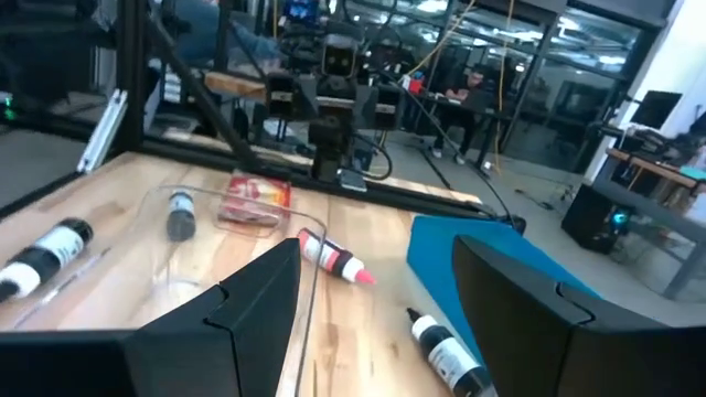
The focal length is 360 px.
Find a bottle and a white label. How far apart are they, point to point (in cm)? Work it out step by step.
Bottle: pixel (33, 266), depth ≈ 31.2 cm
White label: pixel (62, 242), depth ≈ 34.6 cm
Gap across the image ≈ 1.7 cm
Depth gap = 34.6 − 31.2 = 3.4 cm
Distance = √(gap across the image² + depth gap²) = √(1.7² + 3.4²) = 3.8 cm
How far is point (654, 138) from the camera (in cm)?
334.0
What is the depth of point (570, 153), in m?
4.646
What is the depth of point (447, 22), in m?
4.183
